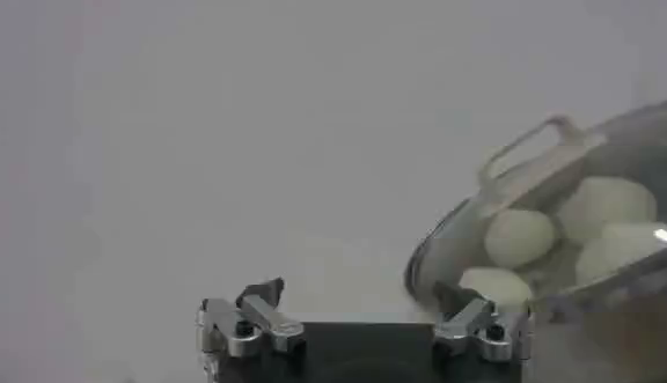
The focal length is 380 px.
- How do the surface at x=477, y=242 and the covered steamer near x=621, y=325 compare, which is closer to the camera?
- The covered steamer near x=621, y=325.
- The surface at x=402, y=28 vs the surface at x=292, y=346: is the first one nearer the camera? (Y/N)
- N.
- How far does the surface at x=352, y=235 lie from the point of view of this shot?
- Roughly 64.9 centimeters.
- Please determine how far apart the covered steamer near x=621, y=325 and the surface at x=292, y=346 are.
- Roughly 18.5 centimeters.
